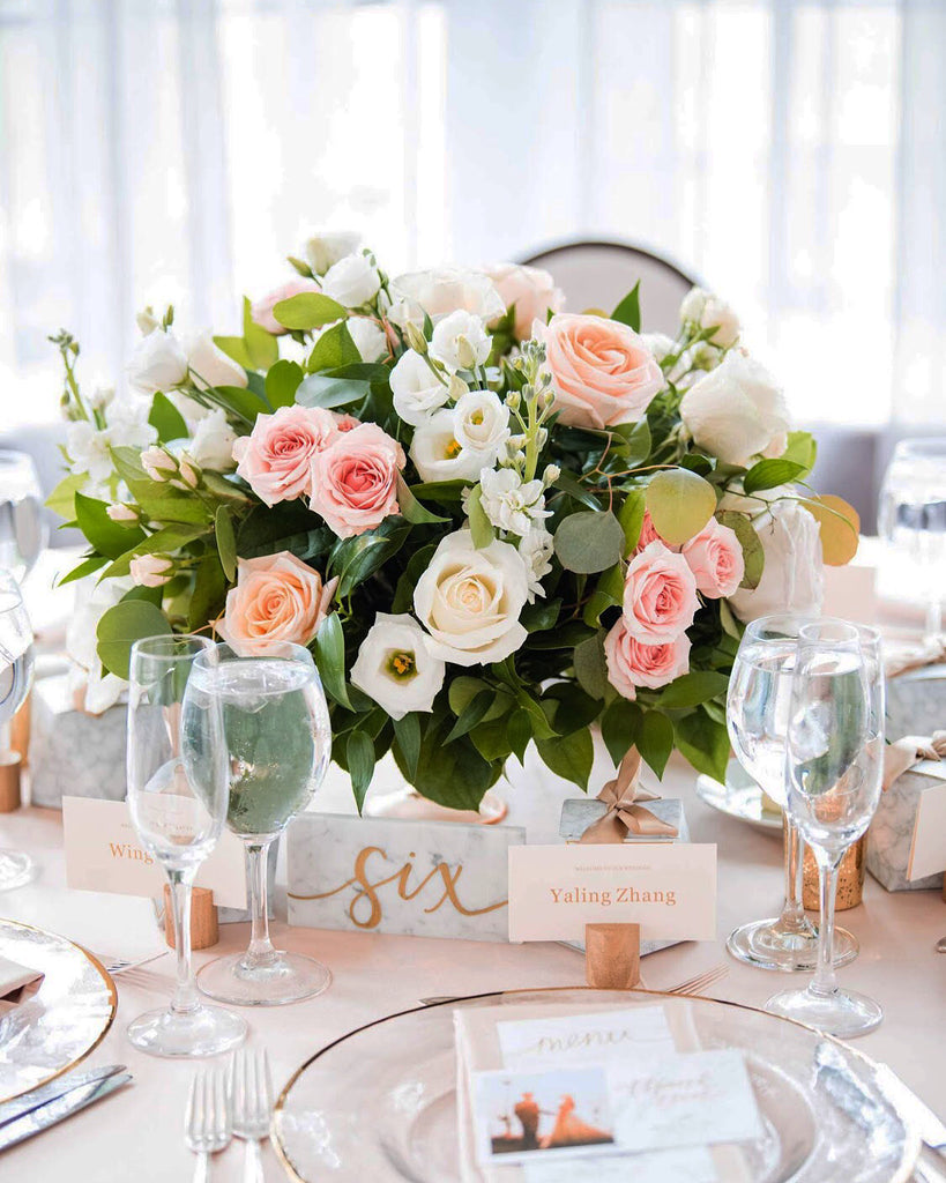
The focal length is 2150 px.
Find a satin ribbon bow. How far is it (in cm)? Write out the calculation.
Location: (627, 806)
Edge pixels: (623, 841), (635, 748)
Apparent size = √((635 − 623)² + (841 − 748)²) = 94 px
Actual size ≈ 4.9 cm
Distance from the camera = focal length × actual size ÷ apparent size = 2150 × 4.9 ÷ 94 = 112.1 cm
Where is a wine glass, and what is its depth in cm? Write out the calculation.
Location: (178, 824)
Edge pixels: (166, 635), (188, 1054)
Apparent size = √((188 − 166)² + (1054 − 635)²) = 420 px
Actual size ≈ 19.2 cm
Distance from the camera = focal length × actual size ÷ apparent size = 2150 × 19.2 ÷ 420 = 98.3 cm
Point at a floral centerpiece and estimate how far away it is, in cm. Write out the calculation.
Location: (453, 512)
Edge pixels: (68, 459), (843, 559)
Apparent size = √((843 − 68)² + (559 − 459)²) = 781 px
Actual size ≈ 41.5 cm
Distance from the camera = focal length × actual size ÷ apparent size = 2150 × 41.5 ÷ 781 = 114.2 cm
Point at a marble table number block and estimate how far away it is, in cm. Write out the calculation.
Location: (401, 877)
Edge pixels: (288, 868), (507, 884)
Apparent size = √((507 − 288)² + (884 − 868)²) = 220 px
Actual size ≈ 11.6 cm
Distance from the camera = focal length × actual size ÷ apparent size = 2150 × 11.6 ÷ 220 = 113.4 cm
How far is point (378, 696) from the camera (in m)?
1.084
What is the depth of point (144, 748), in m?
0.979
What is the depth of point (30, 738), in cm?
129.6
